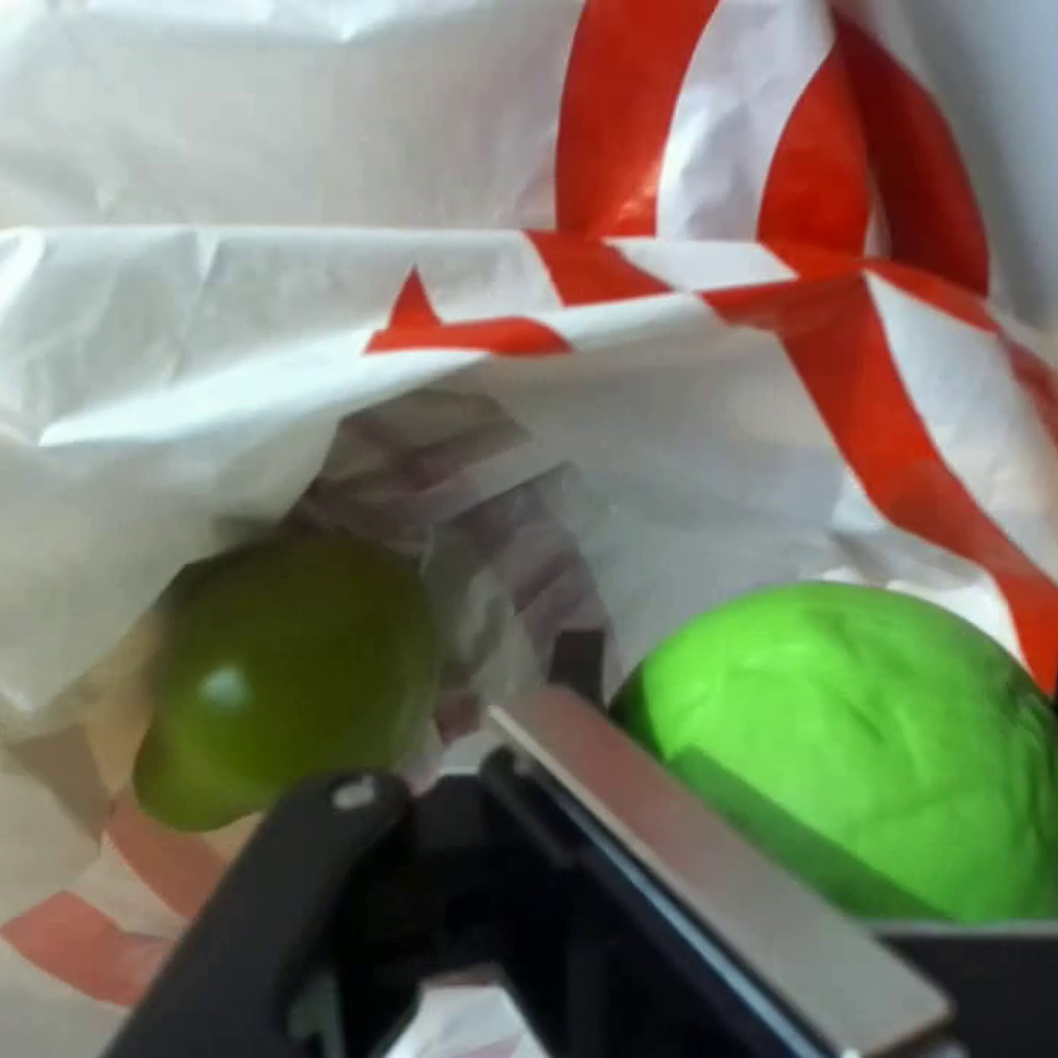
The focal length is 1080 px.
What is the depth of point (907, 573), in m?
0.237
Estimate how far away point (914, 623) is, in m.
0.139
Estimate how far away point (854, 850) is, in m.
0.118
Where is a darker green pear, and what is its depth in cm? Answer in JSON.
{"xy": [296, 684], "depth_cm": 24.6}
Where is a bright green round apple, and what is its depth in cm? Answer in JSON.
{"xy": [867, 748], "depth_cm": 12.3}
